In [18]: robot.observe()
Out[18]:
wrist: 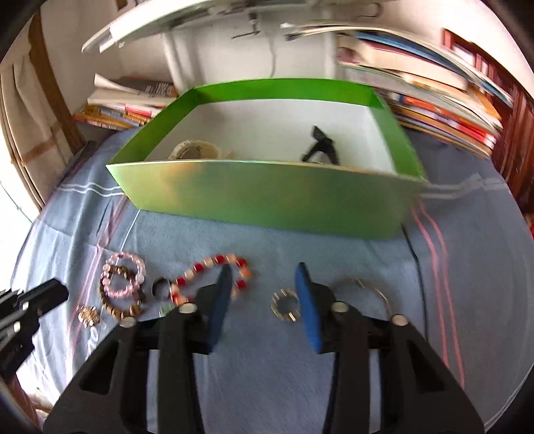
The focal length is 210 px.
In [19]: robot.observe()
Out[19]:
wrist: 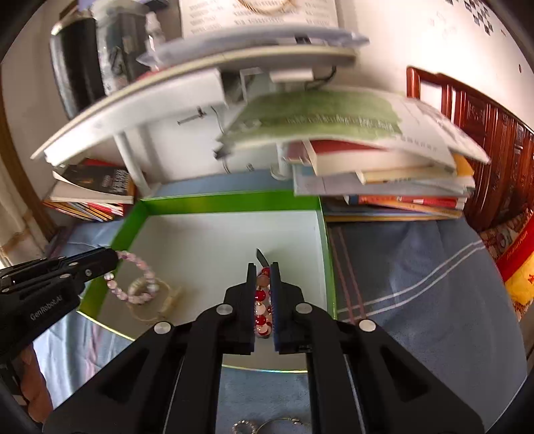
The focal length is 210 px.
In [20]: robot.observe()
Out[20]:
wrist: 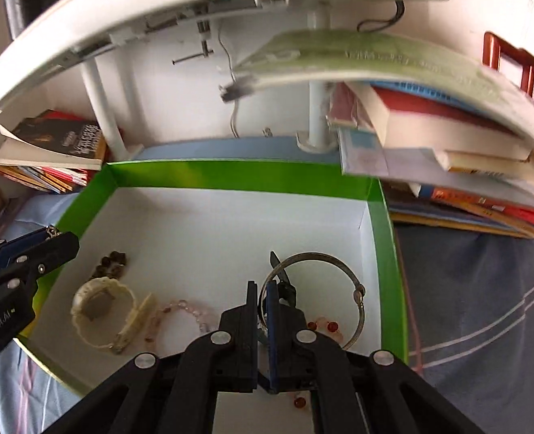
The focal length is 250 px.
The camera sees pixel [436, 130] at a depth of 135 millimeters.
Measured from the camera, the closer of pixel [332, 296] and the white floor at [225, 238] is pixel [332, 296].
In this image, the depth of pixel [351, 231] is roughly 230 millimeters.
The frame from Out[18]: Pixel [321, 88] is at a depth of 239 millimeters.
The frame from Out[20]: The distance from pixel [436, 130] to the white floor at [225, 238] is 202 millimeters.
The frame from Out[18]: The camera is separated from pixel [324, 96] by 247 millimeters.
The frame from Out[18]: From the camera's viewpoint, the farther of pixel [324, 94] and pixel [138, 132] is pixel [324, 94].
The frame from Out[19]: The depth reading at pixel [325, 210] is 284 millimeters.
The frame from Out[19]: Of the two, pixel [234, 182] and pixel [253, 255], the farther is pixel [234, 182].
